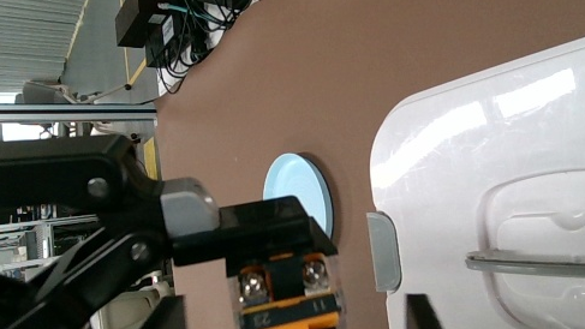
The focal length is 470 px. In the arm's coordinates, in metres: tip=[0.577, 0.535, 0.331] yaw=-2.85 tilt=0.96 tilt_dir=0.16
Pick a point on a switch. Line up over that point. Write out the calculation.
Switch: pixel (288, 313)
Where the gripper would land: (554, 239)
Gap right in the picture ≈ 0.021 m, ignoring height (the point only appears left of the landing spot because of the viewpoint)
Gap up in the picture ≈ 0.008 m, ignoring height (the point only appears below the landing spot because of the viewpoint)
Picture right, in the arm's axes = (cos(yaw), sin(yaw)) = (cos(-2.85), sin(-2.85)) = (-0.958, -0.287)
Picture up, in the arm's axes = (-sin(yaw), cos(yaw)) = (0.287, -0.958)
Move = gap right × picture right + gap up × picture up = 0.021 × (-0.958, -0.287) + 0.008 × (0.287, -0.958) = (-0.018, -0.014) m
Target = tip + move = (0.577, 0.535) + (-0.018, -0.014) = (0.559, 0.521) m
Distance to move = √((-0.018)² + (-0.014)²) = 0.023 m
Lined up already (within 0.02 m)? 0.023 ≥ 0.02, so no
